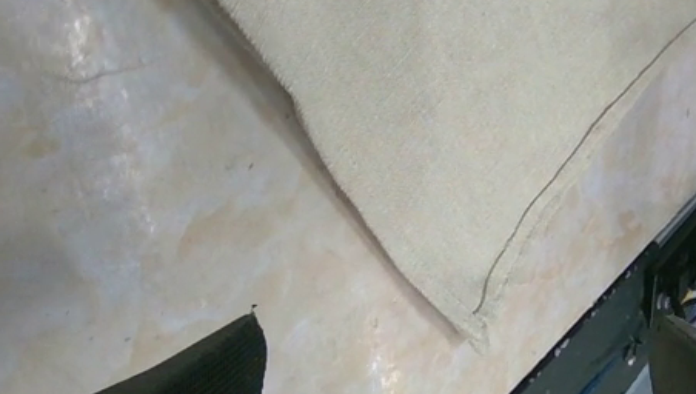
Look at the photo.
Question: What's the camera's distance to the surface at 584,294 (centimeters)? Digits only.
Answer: 39.9

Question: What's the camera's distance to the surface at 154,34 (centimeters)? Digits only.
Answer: 17.0

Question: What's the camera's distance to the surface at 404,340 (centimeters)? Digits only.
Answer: 27.2

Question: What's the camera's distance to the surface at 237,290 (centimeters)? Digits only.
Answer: 20.5

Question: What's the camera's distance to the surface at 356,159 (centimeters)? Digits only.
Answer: 22.6

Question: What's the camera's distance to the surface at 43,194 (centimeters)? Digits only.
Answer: 16.0

